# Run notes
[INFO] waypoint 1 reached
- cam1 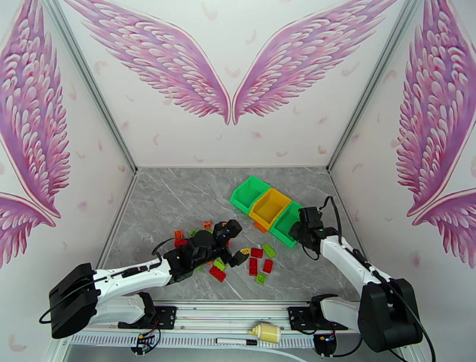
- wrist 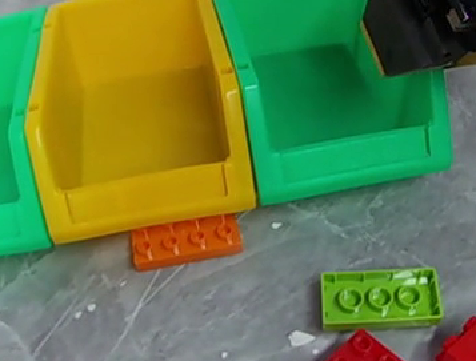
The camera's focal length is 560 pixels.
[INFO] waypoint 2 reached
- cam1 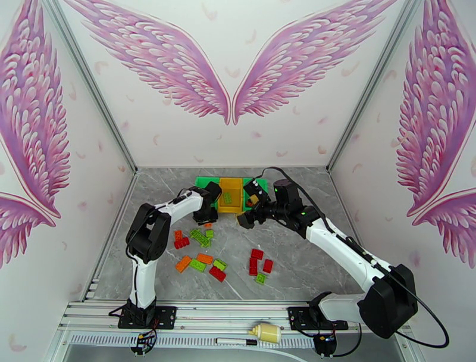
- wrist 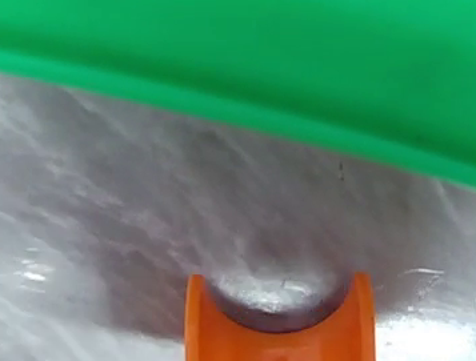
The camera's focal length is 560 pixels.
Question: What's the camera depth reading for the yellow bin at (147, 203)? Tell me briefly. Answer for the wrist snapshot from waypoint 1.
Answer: It's about 30.7 centimetres away.

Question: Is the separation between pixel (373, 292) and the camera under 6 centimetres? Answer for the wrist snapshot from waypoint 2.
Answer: No

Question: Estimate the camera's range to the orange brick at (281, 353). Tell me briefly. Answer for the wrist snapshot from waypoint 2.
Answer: Looks like 9.6 centimetres.

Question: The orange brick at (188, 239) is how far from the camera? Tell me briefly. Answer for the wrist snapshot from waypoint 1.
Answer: It's about 32.3 centimetres away.

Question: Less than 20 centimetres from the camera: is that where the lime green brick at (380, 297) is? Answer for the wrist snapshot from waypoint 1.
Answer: No

